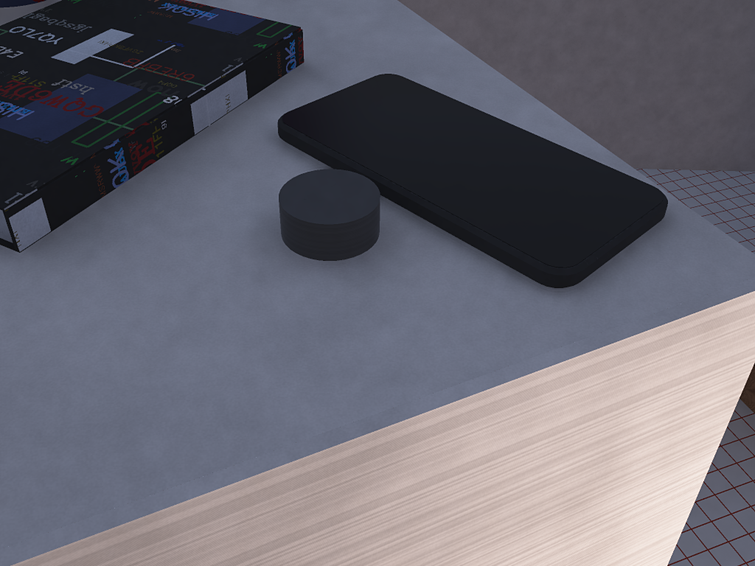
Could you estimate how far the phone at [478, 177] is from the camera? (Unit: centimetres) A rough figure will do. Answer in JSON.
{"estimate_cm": 30}
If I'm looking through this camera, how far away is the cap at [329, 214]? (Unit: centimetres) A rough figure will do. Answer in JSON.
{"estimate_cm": 27}
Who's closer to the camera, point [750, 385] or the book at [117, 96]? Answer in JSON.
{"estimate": "book at [117, 96]"}
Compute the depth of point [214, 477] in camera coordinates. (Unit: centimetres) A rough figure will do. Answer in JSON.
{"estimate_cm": 20}
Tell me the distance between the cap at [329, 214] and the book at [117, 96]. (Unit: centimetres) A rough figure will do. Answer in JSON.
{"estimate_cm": 12}
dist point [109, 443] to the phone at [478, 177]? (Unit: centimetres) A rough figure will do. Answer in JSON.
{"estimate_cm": 16}
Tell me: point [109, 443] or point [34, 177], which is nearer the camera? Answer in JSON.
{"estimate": "point [109, 443]"}
